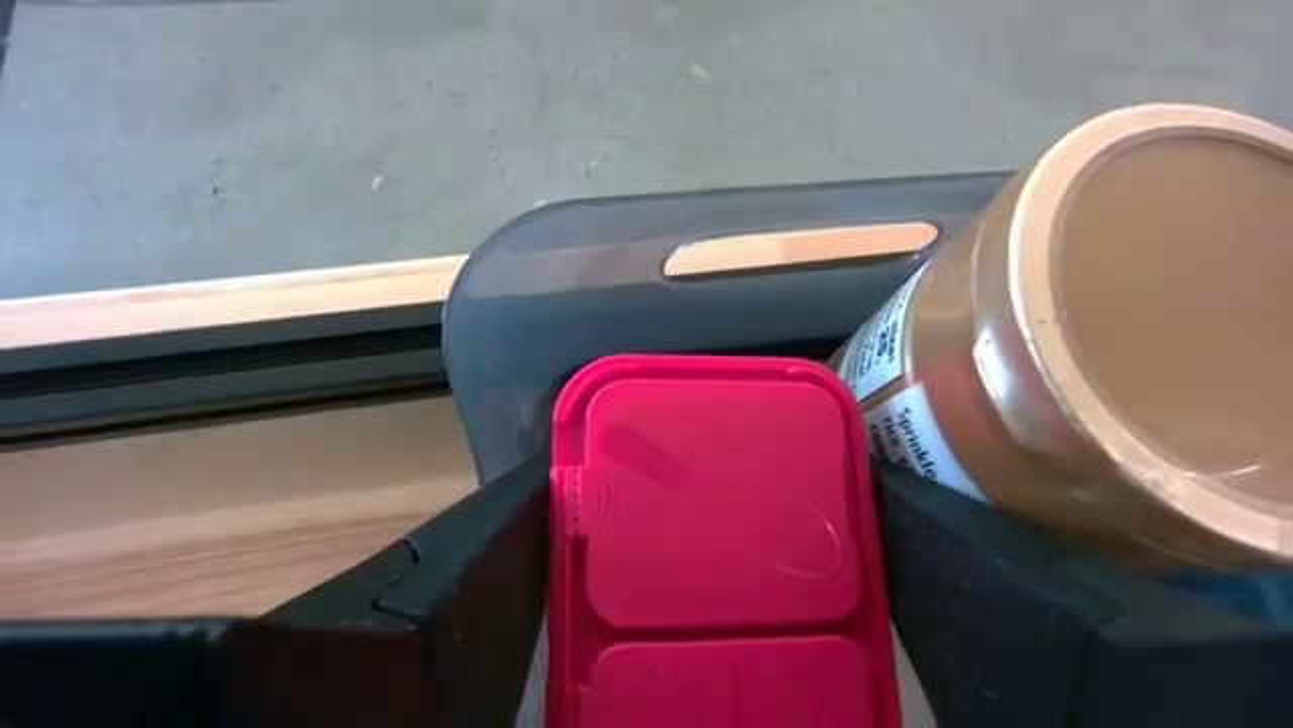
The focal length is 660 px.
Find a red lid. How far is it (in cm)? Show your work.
Position in the image: (586, 528)
Endpoints: (552, 540), (879, 540)
Size in pixels = 879 - 552 = 327 px
Actual size: about 4.6 cm
Distance = focal length * actual size / size in pixels = 660 * 4.6 / 327 = 9.3 cm
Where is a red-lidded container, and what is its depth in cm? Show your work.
Position in the image: (706, 504)
Endpoints: (550, 540), (879, 540)
Size in pixels = 879 - 550 = 329 px
Actual size: about 4.6 cm
Distance = focal length * actual size / size in pixels = 660 * 4.6 / 329 = 9.2 cm
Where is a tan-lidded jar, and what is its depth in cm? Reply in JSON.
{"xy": [1102, 346], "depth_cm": 7.6}
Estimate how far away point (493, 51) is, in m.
1.279
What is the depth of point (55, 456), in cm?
15.9
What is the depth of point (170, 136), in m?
1.133
